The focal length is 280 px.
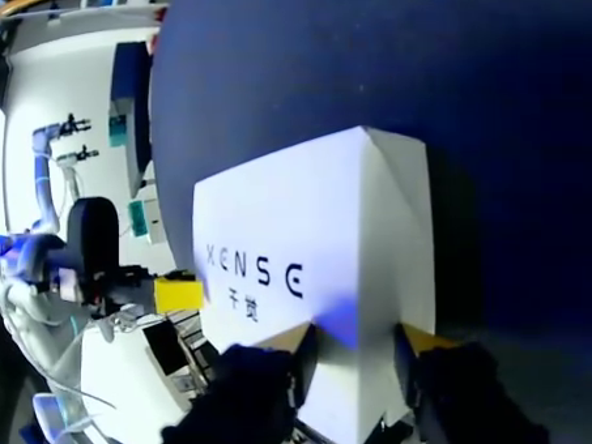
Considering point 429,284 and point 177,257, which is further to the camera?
point 177,257

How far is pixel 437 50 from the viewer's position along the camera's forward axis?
0.301 ft

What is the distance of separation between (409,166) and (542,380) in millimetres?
128

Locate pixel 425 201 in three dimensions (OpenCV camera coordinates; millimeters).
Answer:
(54, -9, 106)

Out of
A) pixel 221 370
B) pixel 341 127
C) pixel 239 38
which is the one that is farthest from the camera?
pixel 239 38

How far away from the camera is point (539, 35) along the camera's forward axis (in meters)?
0.054

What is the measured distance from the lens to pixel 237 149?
25.0cm

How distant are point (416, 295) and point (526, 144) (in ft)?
0.252

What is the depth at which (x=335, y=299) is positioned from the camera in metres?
0.097

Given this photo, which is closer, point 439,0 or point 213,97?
point 439,0

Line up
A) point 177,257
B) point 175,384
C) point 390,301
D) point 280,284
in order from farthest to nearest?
point 175,384
point 177,257
point 280,284
point 390,301

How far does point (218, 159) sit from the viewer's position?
0.291m

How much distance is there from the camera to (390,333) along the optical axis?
0.096 m

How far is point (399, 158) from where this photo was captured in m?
0.093

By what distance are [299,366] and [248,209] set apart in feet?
0.291

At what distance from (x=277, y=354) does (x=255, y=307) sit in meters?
0.064

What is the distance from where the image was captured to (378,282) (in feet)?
0.303

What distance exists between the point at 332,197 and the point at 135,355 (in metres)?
3.501

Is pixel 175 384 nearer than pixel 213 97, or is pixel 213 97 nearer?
pixel 213 97

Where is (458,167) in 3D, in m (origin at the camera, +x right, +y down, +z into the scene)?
(0.068, -0.023, 0.100)

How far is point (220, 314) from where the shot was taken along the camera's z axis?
19.6 cm

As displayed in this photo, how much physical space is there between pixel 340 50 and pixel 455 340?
17.4 cm

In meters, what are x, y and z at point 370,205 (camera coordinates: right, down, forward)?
(0.025, -0.005, 0.089)
